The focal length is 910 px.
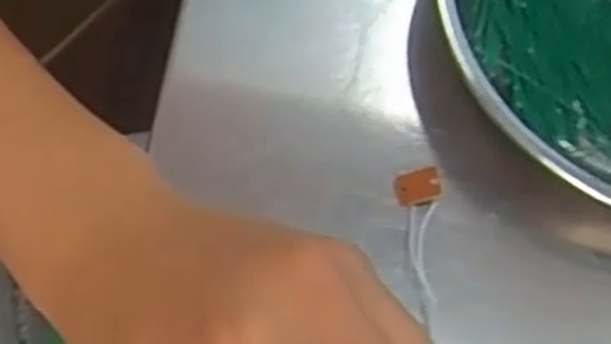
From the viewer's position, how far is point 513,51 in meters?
0.358

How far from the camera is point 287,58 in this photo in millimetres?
371

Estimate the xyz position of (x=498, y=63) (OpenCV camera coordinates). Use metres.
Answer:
(0.075, -0.042, 0.356)

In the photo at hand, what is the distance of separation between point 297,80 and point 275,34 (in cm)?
2.1

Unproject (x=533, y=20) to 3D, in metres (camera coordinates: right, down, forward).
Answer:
(0.091, -0.060, 0.362)

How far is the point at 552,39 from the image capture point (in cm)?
36.0

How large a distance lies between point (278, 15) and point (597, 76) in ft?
0.425

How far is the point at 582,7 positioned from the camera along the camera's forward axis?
367 millimetres

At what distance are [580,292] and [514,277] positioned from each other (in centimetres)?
2.6

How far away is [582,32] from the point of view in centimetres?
36.2

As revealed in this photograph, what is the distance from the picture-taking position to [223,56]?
1.213ft

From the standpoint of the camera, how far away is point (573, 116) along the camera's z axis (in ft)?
1.155

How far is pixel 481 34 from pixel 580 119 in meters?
0.052

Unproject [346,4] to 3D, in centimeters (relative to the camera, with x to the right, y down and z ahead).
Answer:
(1.7, -6.8, 37.3)

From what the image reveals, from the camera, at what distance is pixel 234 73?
369 millimetres

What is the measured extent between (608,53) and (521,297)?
4.05 inches

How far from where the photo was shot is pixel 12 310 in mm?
449
